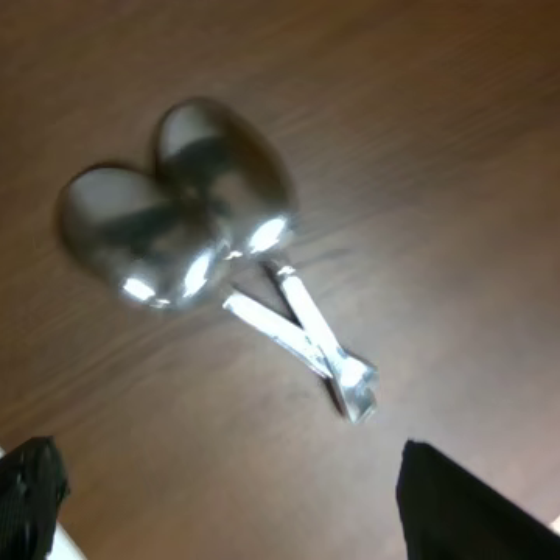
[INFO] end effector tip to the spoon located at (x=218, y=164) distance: 126 mm
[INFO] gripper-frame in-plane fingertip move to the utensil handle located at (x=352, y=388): 67 mm right, then 94 mm down
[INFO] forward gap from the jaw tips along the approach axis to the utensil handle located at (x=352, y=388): 149 mm
